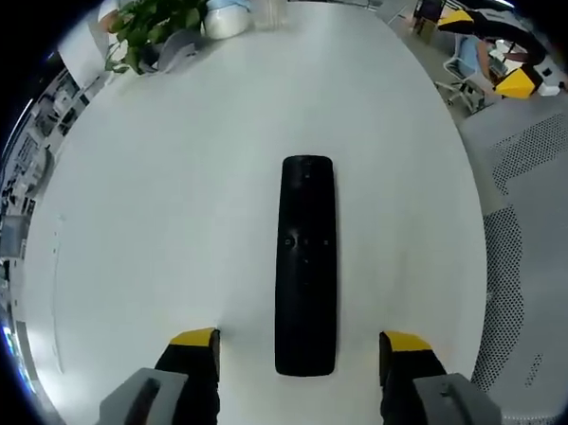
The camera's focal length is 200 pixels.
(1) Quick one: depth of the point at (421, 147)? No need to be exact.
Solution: 16 cm or so.
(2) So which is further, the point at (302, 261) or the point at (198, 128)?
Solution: The point at (198, 128) is more distant.
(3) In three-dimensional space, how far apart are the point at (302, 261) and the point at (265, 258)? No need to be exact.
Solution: Roughly 3 cm.
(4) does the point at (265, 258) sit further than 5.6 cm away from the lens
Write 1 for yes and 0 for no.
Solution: 1
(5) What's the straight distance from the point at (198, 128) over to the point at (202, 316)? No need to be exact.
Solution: About 18 cm.
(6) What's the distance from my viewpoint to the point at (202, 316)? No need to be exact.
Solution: About 12 cm.
